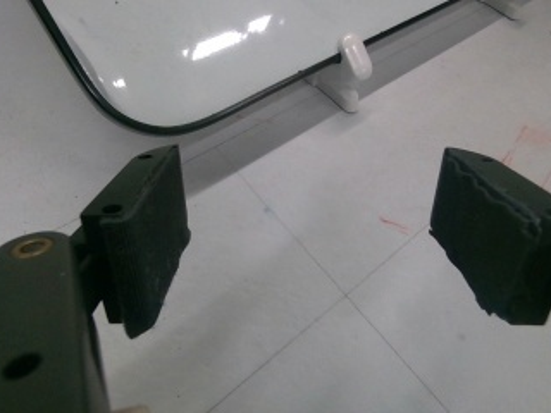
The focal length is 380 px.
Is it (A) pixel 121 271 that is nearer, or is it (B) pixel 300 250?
(A) pixel 121 271

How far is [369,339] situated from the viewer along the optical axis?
0.140 m

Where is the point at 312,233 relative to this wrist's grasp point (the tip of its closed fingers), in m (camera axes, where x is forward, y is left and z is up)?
(0.055, -0.008, -0.016)

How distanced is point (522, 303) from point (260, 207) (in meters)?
0.109

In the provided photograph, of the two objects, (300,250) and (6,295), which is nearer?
(6,295)

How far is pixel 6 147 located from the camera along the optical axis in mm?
174

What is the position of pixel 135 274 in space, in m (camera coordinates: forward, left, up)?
(0.078, 0.029, -0.014)

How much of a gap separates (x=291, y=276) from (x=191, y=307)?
1.59 inches

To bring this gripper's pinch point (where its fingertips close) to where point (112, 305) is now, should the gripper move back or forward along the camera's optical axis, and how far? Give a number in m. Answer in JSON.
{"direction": "back", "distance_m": 0.026}

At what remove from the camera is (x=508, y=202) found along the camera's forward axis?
7.9 cm

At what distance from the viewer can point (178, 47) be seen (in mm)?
143

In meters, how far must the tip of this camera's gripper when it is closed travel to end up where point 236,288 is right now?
0.058

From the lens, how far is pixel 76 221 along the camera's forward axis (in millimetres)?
157

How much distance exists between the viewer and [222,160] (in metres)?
0.179

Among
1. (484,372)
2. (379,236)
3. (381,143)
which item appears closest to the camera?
(484,372)

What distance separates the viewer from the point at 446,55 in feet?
0.775

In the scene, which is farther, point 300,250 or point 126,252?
point 300,250

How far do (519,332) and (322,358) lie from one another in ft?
0.269

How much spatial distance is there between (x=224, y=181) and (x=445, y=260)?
10.4 cm

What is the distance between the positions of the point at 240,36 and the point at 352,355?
0.133 m

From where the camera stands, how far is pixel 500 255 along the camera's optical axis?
8.1cm

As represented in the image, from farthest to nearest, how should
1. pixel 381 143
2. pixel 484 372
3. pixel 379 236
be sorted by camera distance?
pixel 381 143, pixel 379 236, pixel 484 372

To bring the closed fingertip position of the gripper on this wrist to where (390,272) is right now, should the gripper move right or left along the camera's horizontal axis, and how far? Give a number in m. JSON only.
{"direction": "right", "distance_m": 0.040}

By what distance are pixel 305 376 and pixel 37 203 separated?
13.0 centimetres

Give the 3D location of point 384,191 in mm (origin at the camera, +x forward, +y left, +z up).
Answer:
(177, -52, 7)

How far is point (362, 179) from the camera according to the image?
0.180 meters

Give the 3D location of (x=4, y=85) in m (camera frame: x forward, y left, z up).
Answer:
(0.193, 0.138, 0.062)
